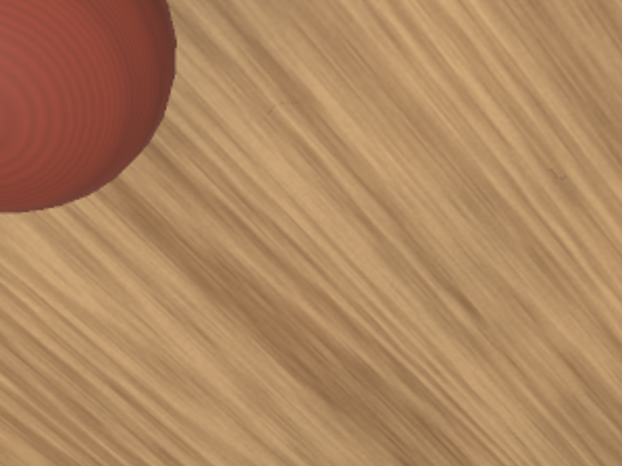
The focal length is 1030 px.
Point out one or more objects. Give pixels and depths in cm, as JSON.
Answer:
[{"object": "ball", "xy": [3, 48], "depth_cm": 10.8}]

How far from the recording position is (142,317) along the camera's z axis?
0.569 feet

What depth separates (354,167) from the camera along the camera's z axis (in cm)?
15.9

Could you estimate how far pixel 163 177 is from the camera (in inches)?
6.29

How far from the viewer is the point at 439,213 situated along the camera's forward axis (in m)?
0.16

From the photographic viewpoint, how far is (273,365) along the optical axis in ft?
0.59

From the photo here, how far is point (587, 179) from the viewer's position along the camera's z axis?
0.530ft

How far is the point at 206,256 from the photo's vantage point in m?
0.17
